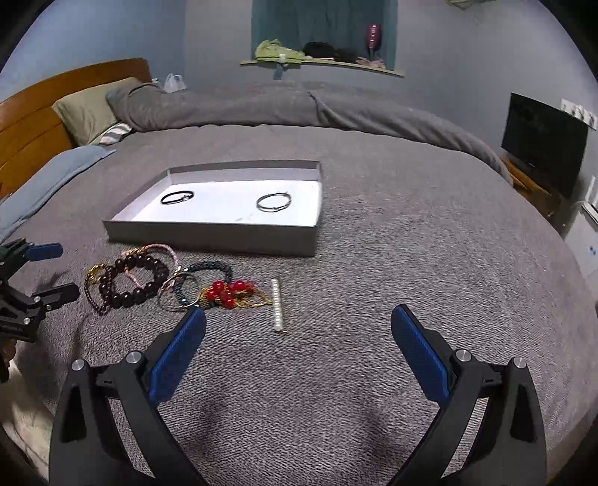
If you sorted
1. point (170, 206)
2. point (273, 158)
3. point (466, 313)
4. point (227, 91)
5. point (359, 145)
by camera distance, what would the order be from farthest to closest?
point (227, 91)
point (359, 145)
point (273, 158)
point (170, 206)
point (466, 313)

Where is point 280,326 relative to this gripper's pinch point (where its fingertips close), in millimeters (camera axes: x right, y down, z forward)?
(-12, 24, 34)

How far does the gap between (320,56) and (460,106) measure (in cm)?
157.2

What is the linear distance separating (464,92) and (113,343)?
294.6 cm

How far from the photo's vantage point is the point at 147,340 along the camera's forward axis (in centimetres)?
14.8

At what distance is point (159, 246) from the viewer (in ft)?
0.788

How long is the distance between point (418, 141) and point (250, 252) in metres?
0.741

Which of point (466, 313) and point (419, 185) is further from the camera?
point (419, 185)

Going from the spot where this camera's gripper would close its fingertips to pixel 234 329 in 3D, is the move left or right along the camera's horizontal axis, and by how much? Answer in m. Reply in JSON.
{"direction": "left", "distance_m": 0.048}

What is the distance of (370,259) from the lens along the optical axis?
0.737ft

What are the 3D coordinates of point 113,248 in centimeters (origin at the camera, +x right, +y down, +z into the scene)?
(-24.8, 0.4, 24.1)

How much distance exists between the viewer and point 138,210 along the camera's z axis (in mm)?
312

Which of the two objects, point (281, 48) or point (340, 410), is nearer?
point (340, 410)

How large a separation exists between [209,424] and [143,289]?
0.454ft

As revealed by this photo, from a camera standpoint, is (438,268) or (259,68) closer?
(438,268)

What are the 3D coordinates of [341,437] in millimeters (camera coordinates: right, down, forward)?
(30, 125, 109)

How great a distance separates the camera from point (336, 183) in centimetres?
37.0

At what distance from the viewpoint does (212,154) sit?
51.1 cm

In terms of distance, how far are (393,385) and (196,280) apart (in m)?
0.192

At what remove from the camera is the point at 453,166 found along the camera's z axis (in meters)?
0.499

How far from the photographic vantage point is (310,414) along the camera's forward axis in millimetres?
123

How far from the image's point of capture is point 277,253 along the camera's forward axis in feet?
0.747

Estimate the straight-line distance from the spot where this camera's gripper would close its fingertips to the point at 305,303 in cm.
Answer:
5.5

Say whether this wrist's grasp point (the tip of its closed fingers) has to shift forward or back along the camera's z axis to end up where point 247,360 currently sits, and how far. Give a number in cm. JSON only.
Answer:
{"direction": "forward", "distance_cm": 2.0}

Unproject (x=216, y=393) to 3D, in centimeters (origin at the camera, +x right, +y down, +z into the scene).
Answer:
(-5.6, 10.4, 13.1)

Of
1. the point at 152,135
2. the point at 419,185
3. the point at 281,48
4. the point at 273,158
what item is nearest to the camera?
the point at 419,185

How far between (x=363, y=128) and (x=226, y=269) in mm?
698
